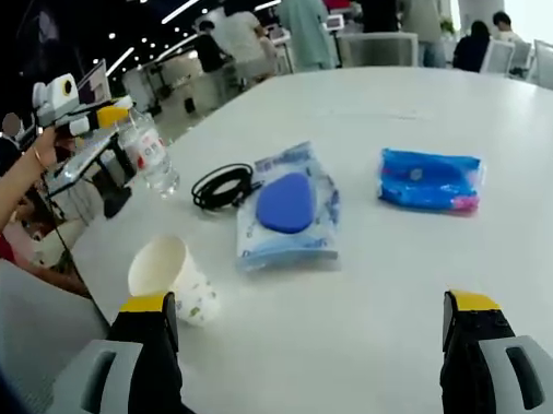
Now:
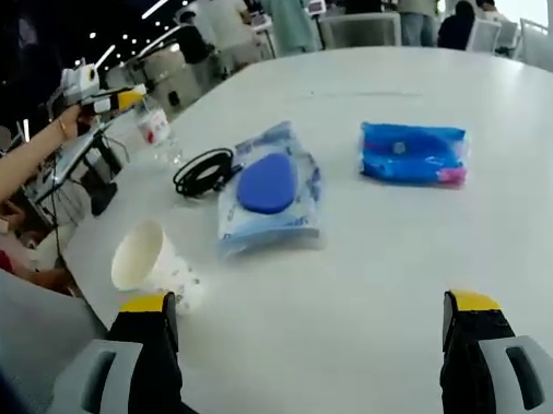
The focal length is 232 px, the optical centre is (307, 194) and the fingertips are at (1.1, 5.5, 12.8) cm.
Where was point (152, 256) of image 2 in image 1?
[174, 270]
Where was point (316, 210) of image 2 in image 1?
[335, 232]
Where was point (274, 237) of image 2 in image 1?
[293, 257]
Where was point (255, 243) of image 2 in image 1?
[274, 261]
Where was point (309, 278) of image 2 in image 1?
[326, 297]
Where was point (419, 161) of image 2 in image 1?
[435, 188]
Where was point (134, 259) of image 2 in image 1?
[155, 271]
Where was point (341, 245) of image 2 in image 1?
[358, 267]
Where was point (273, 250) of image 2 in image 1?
[292, 269]
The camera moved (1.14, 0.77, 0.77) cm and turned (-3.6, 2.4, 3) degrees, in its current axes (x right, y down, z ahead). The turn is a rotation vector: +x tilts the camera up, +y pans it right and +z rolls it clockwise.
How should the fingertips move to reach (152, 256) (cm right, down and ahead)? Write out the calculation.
Same point in image 1: (174, 270)
Lens distortion: too large to triangulate
Estimated depth ≈ 17.7 cm
Right of the camera ≈ -14.6 cm
Down from the camera ≈ 5.8 cm
From the fingertips = (right, down, depth) − fingertips = (-14.6, 5.8, 17.7) − (1.1, 5.5, 12.8) = (-15.7, 0.3, 4.9) cm
Between the fingers? no
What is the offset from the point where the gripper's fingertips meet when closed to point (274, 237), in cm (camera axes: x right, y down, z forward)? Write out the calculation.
Same point in image 1: (293, 257)
Lens distortion: too large to triangulate
Estimated depth ≈ 21.2 cm
Right of the camera = (x − centre x) × depth / focal length = (274 − 307) × 21.2 / 232 = -3.0 cm
Down from the camera = (y − centre y) × depth / focal length = (237 − 194) × 21.2 / 232 = 3.9 cm
From the fingertips = (right, down, depth) − fingertips = (-3.0, 3.9, 21.2) − (1.1, 5.5, 12.8) = (-4.1, -1.6, 8.4) cm
Between the fingers? no
